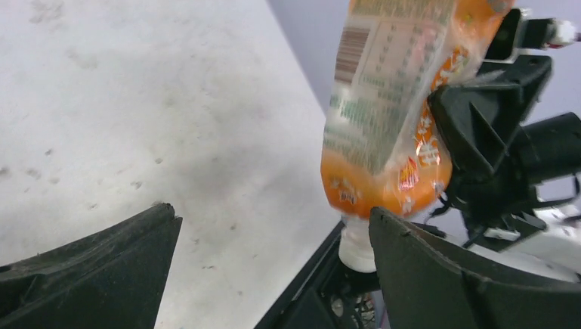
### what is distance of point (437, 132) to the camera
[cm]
20.2cm

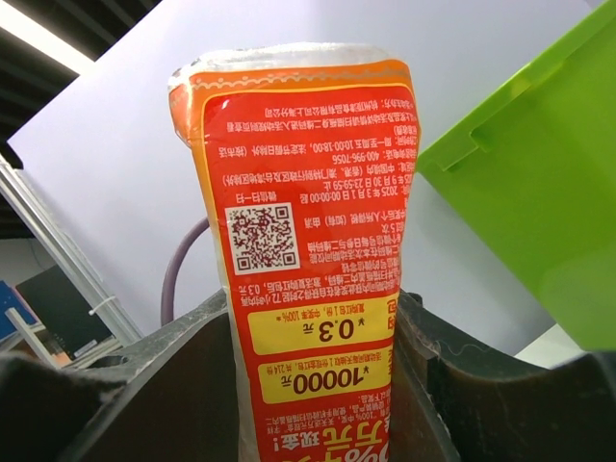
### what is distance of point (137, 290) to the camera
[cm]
81.0cm

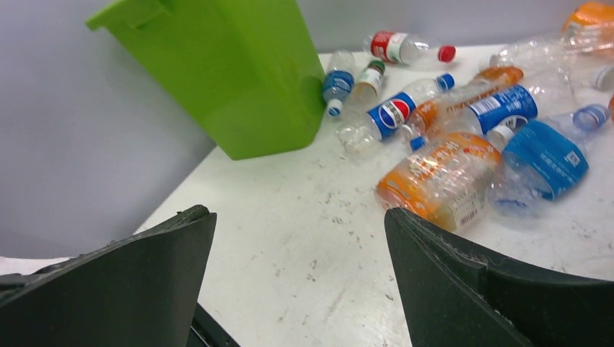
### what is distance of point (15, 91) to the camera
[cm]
56.2cm

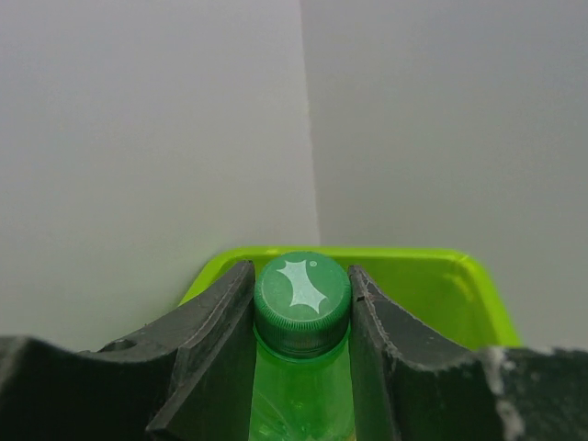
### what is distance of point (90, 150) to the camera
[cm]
32.3cm

